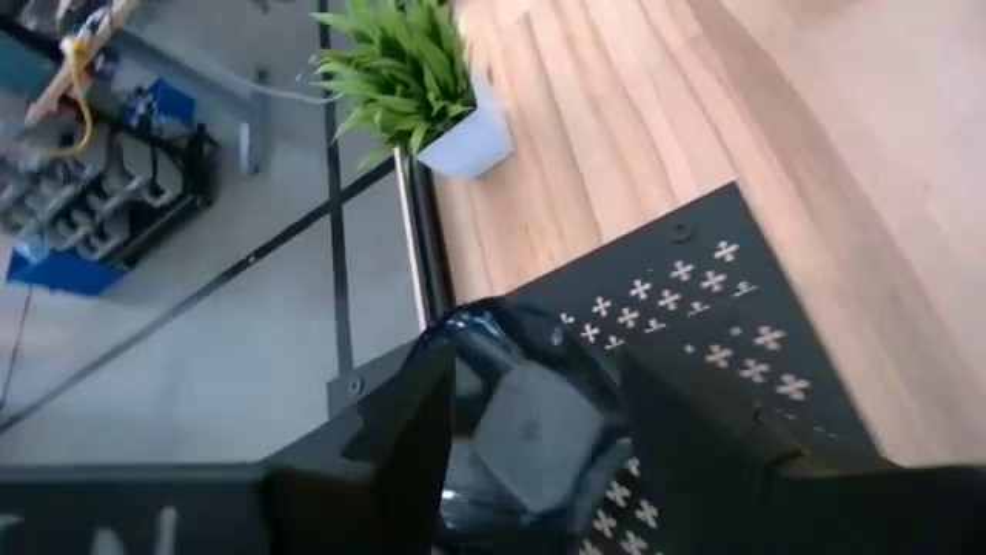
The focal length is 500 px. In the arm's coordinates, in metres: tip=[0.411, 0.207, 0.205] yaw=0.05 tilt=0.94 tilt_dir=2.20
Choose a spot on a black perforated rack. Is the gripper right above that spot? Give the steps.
Black perforated rack: at (724, 309)
Spot straight below the gripper: (754, 437)
Offset right in the picture ~ 0.024 m (as if seen from straight overhead; perspective puts the point's pixel left of the landing spot)
Offset up in the picture ~ 0.029 m
Picture right, in the arm's axes = (cos(yaw), sin(yaw)) = (cos(0.05), sin(0.05)) = (0.999, 0.050)
Picture up, in the arm's axes = (-sin(yaw), cos(yaw)) = (-0.050, 0.999)
Move = offset right * picture right + offset up * picture up = 0.024 * (0.999, 0.050) + 0.029 * (-0.050, 0.999) = (0.023, 0.030) m
Target = tip + move = (0.411, 0.207) + (0.023, 0.030) = (0.434, 0.237) m
Distance to move = sqrt(0.023**2 + 0.030**2) = 0.038 m
Lined up (within 0.02 m)? 0.038 >= 0.02, so no
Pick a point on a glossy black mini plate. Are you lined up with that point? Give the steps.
Glossy black mini plate: at (524, 424)
Spot straight below the gripper: (754, 437)
Offset right in the picture ~ -0.034 m
Offset up in the picture ~ -0.006 m (as if seen from straight overhead; perspective puts the point's pixel above the landing spot)
Picture right, in the arm's axes = (cos(yaw), sin(yaw)) = (cos(0.05), sin(0.05)) = (0.999, 0.050)
Picture up, in the arm's axes = (-sin(yaw), cos(yaw)) = (-0.050, 0.999)
Move = offset right * picture right + offset up * picture up = -0.034 * (0.999, 0.050) + (-0.006) * (-0.050, 0.999) = (-0.034, -0.008) m
Target = tip + move = (0.411, 0.207) + (-0.034, -0.008) = (0.377, 0.199) m
Distance to move = sqrt((-0.034)**2 + (-0.008)**2) = 0.035 m
Lined up (within 0.02 m)? 0.035 >= 0.02, so no
